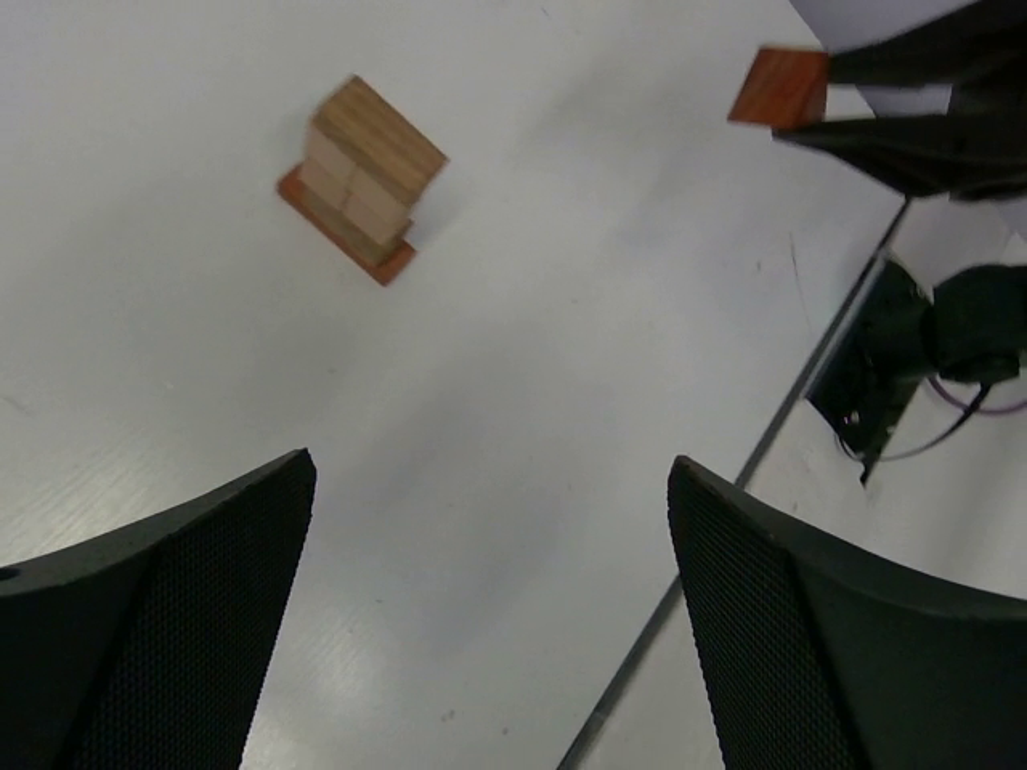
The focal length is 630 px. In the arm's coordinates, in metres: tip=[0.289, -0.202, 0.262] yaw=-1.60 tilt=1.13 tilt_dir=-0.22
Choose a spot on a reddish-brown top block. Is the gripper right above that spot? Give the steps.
Reddish-brown top block: pixel (782, 95)
Spot straight below the gripper: (341, 498)
Offset right in the picture ≈ 0.137 m
Offset up in the picture ≈ 0.163 m
Picture right, in the arm's axes = (cos(yaw), sin(yaw)) = (cos(-1.60), sin(-1.60)) = (-0.029, -1.000)
Picture up, in the arm's axes = (-sin(yaw), cos(yaw)) = (1.000, -0.029)
Move = offset right × picture right + offset up × picture up = 0.137 × (-0.029, -1.000) + 0.163 × (1.000, -0.029) = (0.159, -0.142) m
New position = tip + move = (0.289, -0.202) + (0.159, -0.142) = (0.448, -0.344) m
Distance to move = √(0.159² + (-0.142)²) = 0.213 m
Lined up (within 0.02 m)? 0.213 ≥ 0.02, so no
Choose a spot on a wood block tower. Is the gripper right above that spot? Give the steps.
Wood block tower: pixel (369, 167)
Spot straight below the gripper: (341, 498)
Offset right in the picture ≈ -0.013 m, after correcting for the viewing angle (in raw pixels, the point is right of the landing spot)
Offset up in the picture ≈ 0.156 m
Picture right, in the arm's axes = (cos(yaw), sin(yaw)) = (cos(-1.60), sin(-1.60)) = (-0.029, -1.000)
Picture up, in the arm's axes = (-sin(yaw), cos(yaw)) = (1.000, -0.029)
Move = offset right × picture right + offset up × picture up = -0.013 × (-0.029, -1.000) + 0.156 × (1.000, -0.029) = (0.156, 0.008) m
New position = tip + move = (0.289, -0.202) + (0.156, 0.008) = (0.445, -0.194) m
Distance to move = √(0.156² + 0.008²) = 0.156 m
Lined up (within 0.02 m)? 0.156 ≥ 0.02, so no
